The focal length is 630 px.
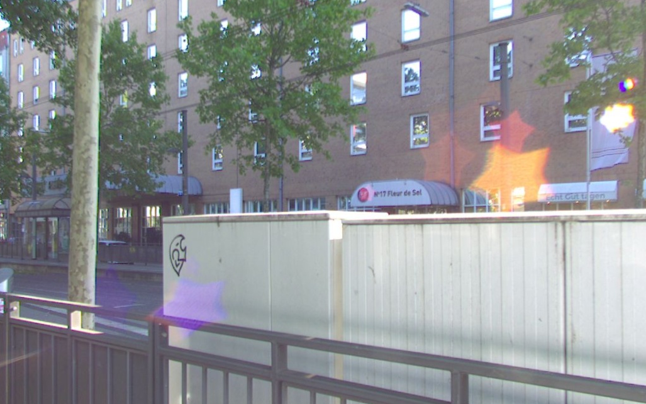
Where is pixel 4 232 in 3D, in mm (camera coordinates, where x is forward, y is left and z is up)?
(63542, 33479, -3123)

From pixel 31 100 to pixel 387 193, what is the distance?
4490 cm

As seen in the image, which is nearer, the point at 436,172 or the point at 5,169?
the point at 436,172

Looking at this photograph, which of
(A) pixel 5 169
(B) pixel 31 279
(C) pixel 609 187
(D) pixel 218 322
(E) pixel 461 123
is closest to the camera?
(D) pixel 218 322

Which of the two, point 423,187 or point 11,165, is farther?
point 11,165

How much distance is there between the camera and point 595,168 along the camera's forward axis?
2298 centimetres

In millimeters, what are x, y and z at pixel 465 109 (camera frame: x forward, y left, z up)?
(31325, -6864, 4373)

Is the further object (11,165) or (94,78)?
(11,165)

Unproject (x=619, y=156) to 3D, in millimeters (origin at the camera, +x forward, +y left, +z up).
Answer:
(22353, -10070, 1500)

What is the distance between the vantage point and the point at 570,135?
28.2 m

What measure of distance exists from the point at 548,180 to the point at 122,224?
34138mm

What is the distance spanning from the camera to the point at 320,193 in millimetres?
36781

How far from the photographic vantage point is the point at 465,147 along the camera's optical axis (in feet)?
102

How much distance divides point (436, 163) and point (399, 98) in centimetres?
407

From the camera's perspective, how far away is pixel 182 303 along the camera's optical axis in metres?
14.7

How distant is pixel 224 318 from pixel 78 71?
8552 millimetres

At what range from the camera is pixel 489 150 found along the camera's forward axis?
30480 mm

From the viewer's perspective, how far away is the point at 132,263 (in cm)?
2756

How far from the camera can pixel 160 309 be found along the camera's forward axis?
13.4 metres

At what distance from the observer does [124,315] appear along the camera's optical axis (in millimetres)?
12464

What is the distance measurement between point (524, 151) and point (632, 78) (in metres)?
16.6

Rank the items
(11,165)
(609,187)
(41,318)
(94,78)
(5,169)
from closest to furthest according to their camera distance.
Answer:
(94,78) < (41,318) < (609,187) < (5,169) < (11,165)

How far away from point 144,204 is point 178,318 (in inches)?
1488
